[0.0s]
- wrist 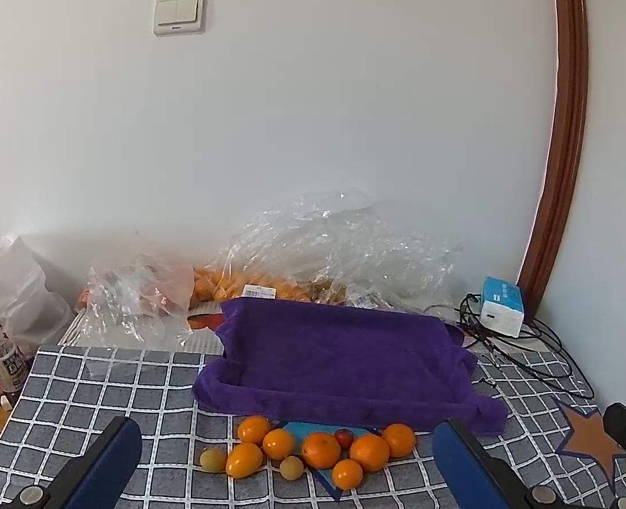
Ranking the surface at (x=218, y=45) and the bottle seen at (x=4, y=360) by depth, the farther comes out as the surface at (x=218, y=45).
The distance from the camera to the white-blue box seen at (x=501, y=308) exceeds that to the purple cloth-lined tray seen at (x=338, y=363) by 12 cm.
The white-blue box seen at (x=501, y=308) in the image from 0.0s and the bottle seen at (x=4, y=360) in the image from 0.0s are 87 cm apart.
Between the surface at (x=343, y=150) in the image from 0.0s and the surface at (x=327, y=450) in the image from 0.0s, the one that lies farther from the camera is the surface at (x=343, y=150) in the image from 0.0s.
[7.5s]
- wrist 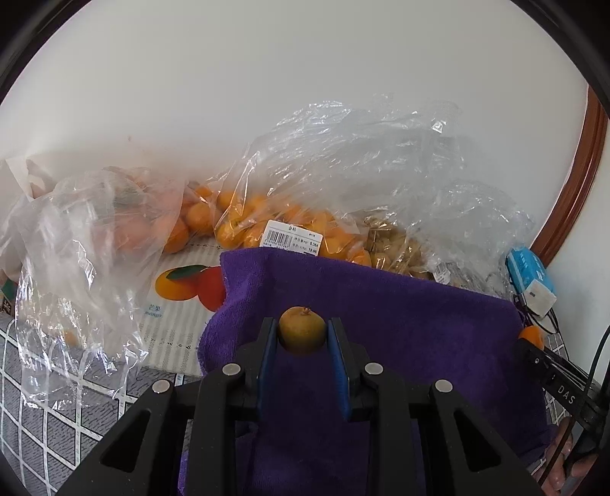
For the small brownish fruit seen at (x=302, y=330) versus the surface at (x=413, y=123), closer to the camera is the small brownish fruit seen at (x=302, y=330).
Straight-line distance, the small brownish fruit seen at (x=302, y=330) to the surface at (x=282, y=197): 16 cm.
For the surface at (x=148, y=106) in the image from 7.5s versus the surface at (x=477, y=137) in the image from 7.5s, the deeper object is the surface at (x=477, y=137) in the image from 7.5s.
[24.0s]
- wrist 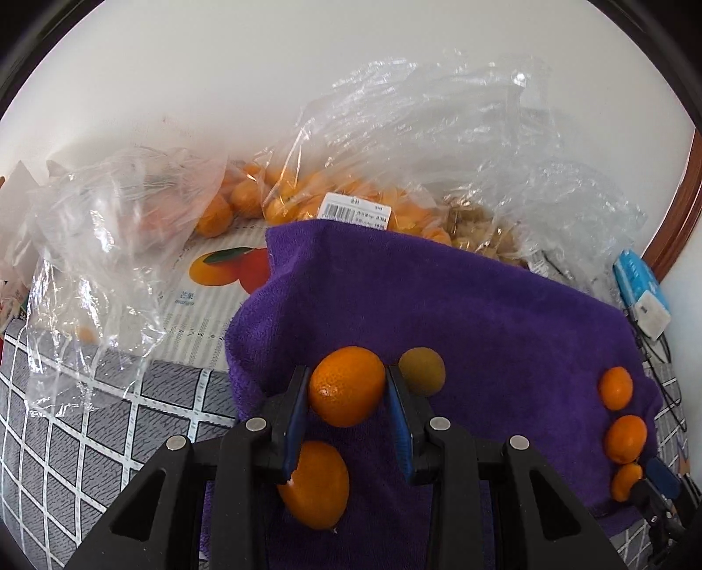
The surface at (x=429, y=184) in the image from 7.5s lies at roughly 25 cm from the camera.
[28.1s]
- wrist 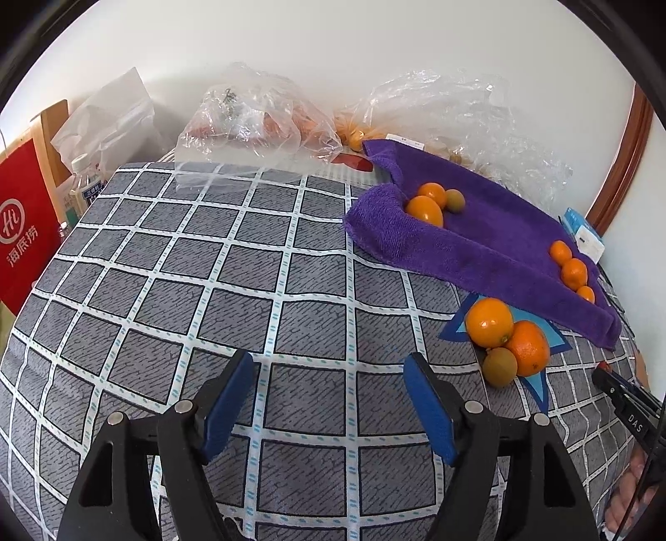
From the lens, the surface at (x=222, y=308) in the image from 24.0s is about 17 cm away.
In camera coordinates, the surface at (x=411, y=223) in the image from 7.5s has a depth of 25 cm.
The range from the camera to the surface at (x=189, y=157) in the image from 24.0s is 19 cm.
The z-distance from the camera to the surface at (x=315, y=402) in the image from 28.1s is 11 cm.
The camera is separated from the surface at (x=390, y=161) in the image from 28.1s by 21 cm.
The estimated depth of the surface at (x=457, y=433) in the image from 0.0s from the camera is 9 cm.
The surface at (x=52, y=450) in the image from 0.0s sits 26 cm from the camera.
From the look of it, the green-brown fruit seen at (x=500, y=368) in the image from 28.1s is 12 cm from the camera.
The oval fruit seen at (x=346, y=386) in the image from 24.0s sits 10 cm from the camera.
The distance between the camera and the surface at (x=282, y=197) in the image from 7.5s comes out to 23 cm.
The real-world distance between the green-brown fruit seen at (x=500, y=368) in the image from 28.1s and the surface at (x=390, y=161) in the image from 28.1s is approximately 19 cm.
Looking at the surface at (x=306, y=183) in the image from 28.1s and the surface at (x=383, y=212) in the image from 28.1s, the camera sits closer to the surface at (x=383, y=212) in the image from 28.1s.
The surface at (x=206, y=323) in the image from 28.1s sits 12 cm from the camera.
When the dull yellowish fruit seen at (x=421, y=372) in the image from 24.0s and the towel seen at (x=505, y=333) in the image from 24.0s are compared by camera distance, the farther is the towel.
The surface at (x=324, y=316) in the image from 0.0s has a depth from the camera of 54 cm.
